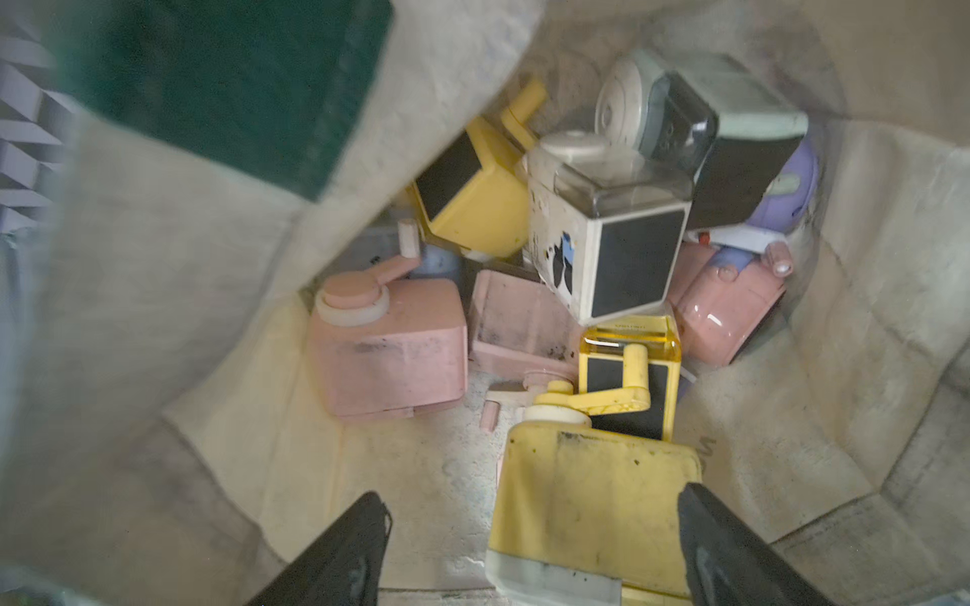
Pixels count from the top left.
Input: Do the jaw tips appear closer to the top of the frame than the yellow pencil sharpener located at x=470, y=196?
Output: No.
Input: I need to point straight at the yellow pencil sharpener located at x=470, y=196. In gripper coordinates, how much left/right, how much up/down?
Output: To center the yellow pencil sharpener located at x=470, y=196 on the tool axis, the gripper moves 0.017 meters to the left and 0.059 meters up.
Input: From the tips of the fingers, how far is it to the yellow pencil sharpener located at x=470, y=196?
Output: The yellow pencil sharpener located at x=470, y=196 is located 0.129 meters from the end effector's fingertips.
